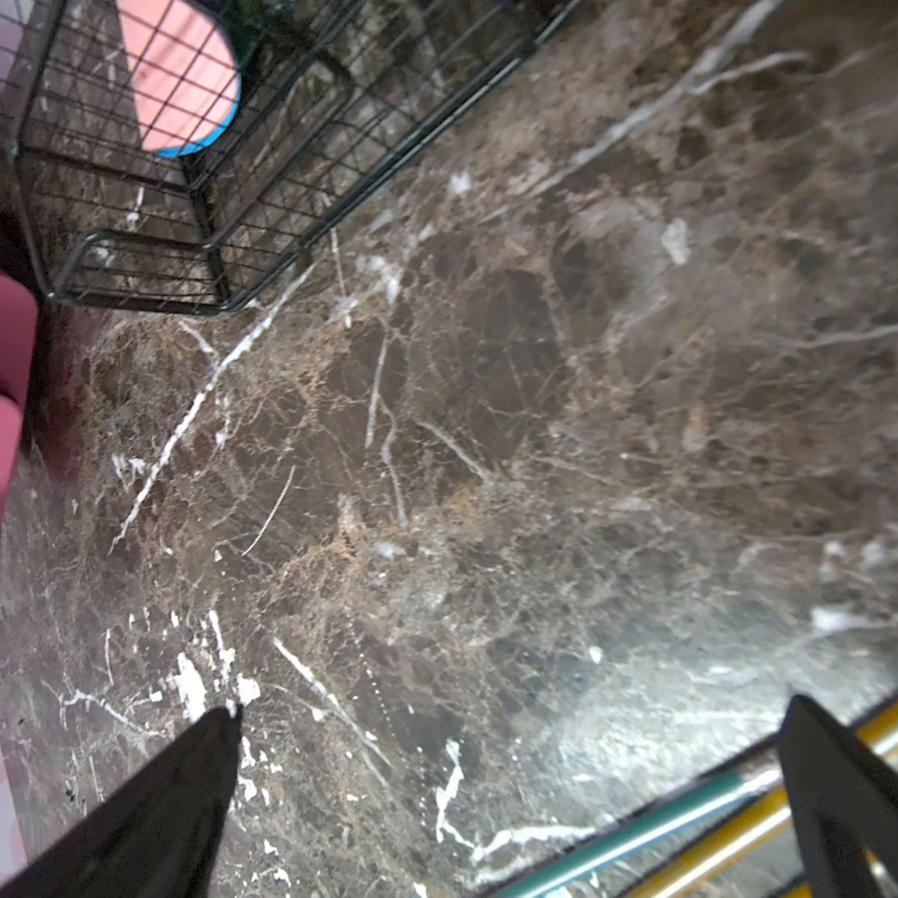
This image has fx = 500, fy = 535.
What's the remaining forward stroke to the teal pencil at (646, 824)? ~3 centimetres
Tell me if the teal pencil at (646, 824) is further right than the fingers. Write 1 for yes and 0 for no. 1
